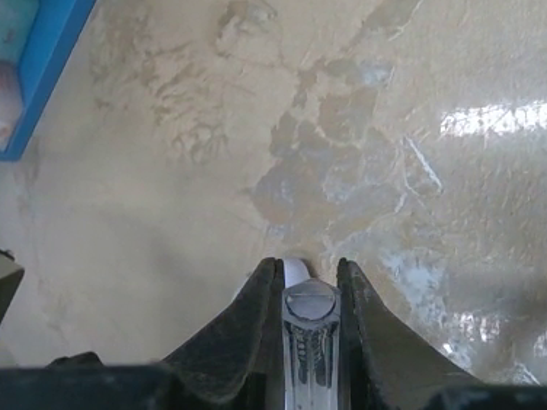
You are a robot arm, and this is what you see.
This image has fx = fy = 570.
The spot at (12, 250) is how far from the spot at (473, 71)? I need it in millimeters.
=> approx 511 mm
please estimate depth for the spot at (316, 301)
I need it in millimeters.
=> Looks like 122 mm.
What distance separates the spot at (114, 79) from the camera? I need it in millimeters.
=> I'd say 364 mm.
How far does the camera sit from the spot at (163, 262)? I need it in millimeters.
=> Estimated at 320 mm.
i need the depth for the spot at (173, 105)
I need it in millimeters.
=> That's 305 mm.
Any idea how far the spot at (316, 301) is from the spot at (173, 105)? I need it in millimeters.
=> Just about 207 mm.
how far away is the spot at (473, 71) from the camera in this shot
I need it in millimeters.
=> Estimated at 164 mm.
In three-dimensional space, how far apart are the spot at (114, 79) and the spot at (163, 262)? I need it in millimeters.
=> roughly 125 mm
